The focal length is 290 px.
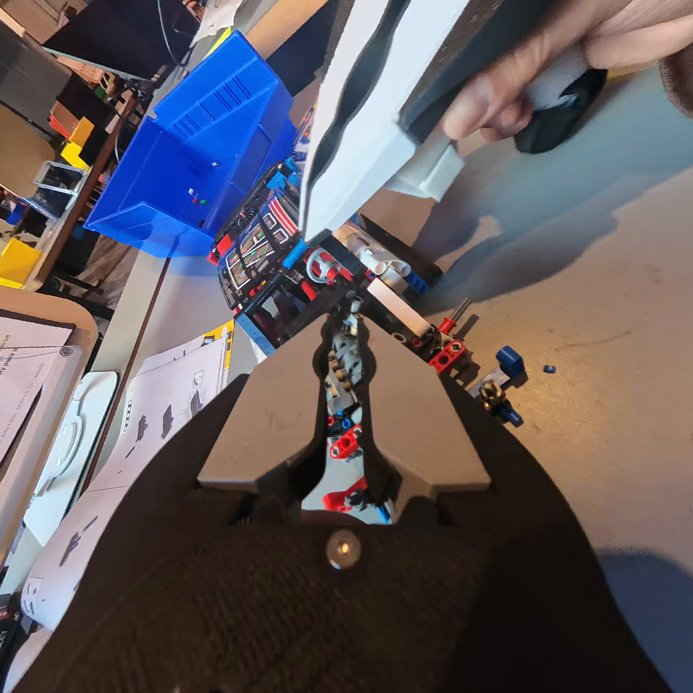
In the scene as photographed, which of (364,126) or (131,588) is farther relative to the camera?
(364,126)

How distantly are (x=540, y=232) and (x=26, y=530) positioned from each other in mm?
700

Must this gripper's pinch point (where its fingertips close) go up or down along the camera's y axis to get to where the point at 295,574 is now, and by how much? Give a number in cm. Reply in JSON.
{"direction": "down", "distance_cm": 5.2}

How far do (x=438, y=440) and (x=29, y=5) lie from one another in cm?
801.9

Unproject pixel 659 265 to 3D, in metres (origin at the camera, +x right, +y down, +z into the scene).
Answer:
(0.136, -0.035, 0.126)

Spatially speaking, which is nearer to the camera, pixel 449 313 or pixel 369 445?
pixel 369 445

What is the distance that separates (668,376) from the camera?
0.113 meters

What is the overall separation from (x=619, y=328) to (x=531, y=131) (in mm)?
114

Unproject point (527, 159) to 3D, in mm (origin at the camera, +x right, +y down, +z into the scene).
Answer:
(112, -116, 179)

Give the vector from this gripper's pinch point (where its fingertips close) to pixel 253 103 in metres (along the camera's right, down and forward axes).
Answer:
(-0.116, -0.289, 0.211)

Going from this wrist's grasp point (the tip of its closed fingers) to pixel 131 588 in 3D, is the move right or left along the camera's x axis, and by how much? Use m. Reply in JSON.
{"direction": "left", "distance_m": 0.035}

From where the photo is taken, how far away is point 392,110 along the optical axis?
0.325ft

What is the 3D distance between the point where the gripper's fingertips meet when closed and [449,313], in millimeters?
65

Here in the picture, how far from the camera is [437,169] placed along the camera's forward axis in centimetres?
12.9

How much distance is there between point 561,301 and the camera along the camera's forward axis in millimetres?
143

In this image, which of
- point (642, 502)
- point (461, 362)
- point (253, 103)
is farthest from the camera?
point (253, 103)

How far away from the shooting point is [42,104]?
4.385 m

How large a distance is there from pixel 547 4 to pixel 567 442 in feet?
0.477

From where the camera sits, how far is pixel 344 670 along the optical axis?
0.038 meters

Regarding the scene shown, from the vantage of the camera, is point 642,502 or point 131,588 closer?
point 131,588

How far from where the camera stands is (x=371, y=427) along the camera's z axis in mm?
77

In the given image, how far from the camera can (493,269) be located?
0.549ft

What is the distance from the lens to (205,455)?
0.228 ft

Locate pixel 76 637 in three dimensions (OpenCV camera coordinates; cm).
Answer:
(-4.0, 4.4, 4.3)

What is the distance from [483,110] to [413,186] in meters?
0.036

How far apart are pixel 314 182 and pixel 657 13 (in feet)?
0.422

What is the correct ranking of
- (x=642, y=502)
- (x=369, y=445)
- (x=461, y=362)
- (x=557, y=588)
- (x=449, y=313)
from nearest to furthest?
(x=557, y=588), (x=369, y=445), (x=642, y=502), (x=461, y=362), (x=449, y=313)
